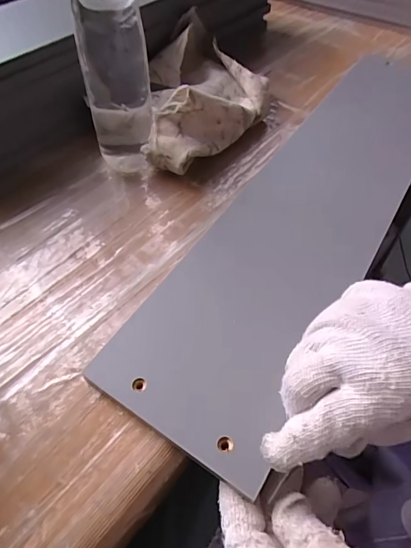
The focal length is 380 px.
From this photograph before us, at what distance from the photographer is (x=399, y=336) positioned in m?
0.189

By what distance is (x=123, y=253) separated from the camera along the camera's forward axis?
32.8 cm

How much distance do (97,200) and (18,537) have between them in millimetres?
270

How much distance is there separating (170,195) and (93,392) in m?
0.203

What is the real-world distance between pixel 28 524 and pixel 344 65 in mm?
657

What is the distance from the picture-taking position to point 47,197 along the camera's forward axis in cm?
37.6

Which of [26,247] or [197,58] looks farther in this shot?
[197,58]

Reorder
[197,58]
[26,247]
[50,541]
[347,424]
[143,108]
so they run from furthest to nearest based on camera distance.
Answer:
[197,58], [143,108], [26,247], [50,541], [347,424]

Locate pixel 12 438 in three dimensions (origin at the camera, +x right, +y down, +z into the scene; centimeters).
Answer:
(-11.9, 10.1, 23.3)

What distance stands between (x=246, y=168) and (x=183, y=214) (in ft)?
0.312

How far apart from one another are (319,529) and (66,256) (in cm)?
26.1

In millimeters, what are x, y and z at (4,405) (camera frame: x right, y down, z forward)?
(-131, 85, 245)

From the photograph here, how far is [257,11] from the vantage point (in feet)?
1.961

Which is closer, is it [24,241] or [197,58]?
[24,241]

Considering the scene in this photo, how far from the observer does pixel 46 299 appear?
296 millimetres

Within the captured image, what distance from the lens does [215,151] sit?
397 mm

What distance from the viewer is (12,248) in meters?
0.326

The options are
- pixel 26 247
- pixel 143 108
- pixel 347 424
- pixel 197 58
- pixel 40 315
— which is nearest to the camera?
pixel 347 424

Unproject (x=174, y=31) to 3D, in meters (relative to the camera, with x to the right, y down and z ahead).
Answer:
(-0.040, -0.313, 0.479)

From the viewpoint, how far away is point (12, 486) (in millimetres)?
217

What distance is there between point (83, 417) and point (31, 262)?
0.145 meters

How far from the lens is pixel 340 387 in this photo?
7.49 inches
